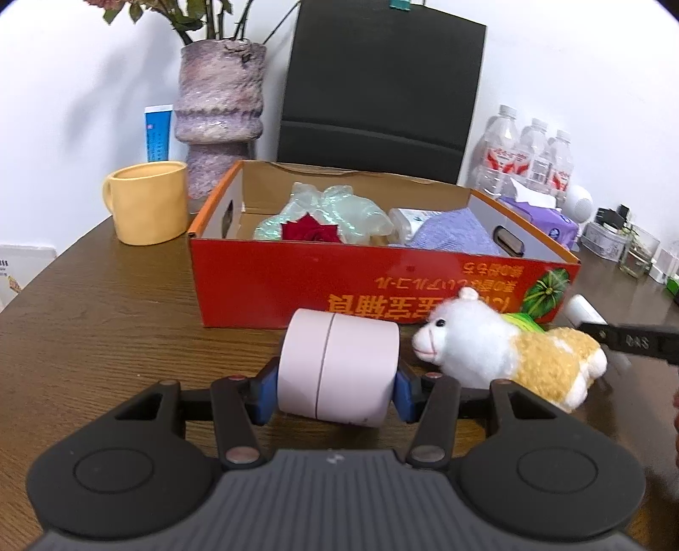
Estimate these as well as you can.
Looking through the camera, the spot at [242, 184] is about 0.366 meters away.
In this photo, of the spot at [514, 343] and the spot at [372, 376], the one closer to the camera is the spot at [372, 376].
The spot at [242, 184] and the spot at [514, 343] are 0.340 meters apart.
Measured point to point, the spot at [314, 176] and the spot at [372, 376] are 0.313 meters apart.
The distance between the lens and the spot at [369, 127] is 0.378 meters.
